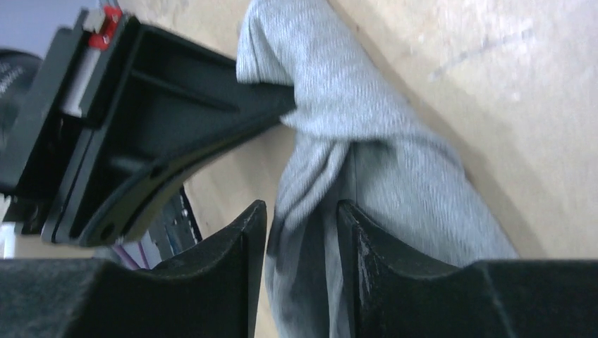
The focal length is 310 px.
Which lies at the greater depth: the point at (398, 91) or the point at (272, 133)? point at (272, 133)
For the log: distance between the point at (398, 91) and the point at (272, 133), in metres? 0.10
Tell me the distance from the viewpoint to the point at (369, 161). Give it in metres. 0.13
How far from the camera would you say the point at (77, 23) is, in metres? 0.12
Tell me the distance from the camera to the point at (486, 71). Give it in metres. 0.11
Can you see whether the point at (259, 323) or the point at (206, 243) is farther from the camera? point at (259, 323)
